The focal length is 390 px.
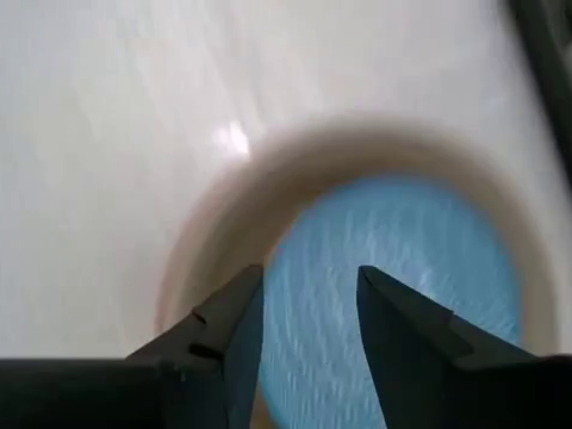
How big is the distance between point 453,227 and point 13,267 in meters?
0.27

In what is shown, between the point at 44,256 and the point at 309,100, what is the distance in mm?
187

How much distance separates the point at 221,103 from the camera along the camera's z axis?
0.796 ft

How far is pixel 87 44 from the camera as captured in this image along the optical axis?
22.7 cm

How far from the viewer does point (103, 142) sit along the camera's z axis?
225 millimetres

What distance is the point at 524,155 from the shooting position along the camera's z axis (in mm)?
288

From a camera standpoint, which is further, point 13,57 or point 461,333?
point 13,57

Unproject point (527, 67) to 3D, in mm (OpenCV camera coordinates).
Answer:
(180, -110, 294)

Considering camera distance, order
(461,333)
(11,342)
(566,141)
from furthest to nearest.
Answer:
(566,141), (11,342), (461,333)

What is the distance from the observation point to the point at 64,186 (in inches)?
8.59

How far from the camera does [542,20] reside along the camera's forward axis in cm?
28.2

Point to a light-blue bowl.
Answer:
(398, 274)

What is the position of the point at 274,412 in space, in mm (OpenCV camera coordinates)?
(-7, 118, 227)

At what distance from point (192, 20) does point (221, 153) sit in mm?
87

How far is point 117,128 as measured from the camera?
8.95 inches

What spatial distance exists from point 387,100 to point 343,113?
3.4 centimetres

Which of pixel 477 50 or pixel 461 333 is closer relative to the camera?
pixel 461 333

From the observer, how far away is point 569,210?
29.2cm
